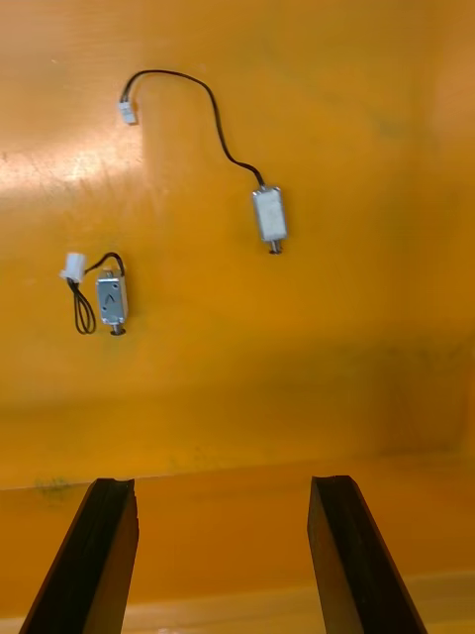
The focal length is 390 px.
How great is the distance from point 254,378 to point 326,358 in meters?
0.037

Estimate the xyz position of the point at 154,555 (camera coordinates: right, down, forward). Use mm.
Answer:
(-33, 111, 172)

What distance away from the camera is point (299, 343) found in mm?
191

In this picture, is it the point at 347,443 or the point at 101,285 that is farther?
the point at 347,443

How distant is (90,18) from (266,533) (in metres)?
0.225

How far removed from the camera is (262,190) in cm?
15.6

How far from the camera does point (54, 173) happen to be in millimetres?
159

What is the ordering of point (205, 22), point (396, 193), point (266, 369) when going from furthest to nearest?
point (266, 369)
point (396, 193)
point (205, 22)

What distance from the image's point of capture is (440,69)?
0.154m

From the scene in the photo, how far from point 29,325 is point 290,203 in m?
0.131

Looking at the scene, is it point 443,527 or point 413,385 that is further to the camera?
point 413,385

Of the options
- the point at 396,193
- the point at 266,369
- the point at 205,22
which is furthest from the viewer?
the point at 266,369

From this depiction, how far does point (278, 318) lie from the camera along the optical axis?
0.186m

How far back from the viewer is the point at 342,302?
185 millimetres

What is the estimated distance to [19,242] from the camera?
6.58 inches

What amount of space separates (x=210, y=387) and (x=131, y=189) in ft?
0.331

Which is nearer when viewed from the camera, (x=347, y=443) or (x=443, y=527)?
(x=443, y=527)

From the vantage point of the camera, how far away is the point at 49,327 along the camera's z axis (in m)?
0.181

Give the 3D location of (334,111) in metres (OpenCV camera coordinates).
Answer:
(0.044, -0.080, 0.157)

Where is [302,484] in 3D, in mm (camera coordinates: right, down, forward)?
(39, 93, 203)

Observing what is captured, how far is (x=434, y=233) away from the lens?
0.577 feet
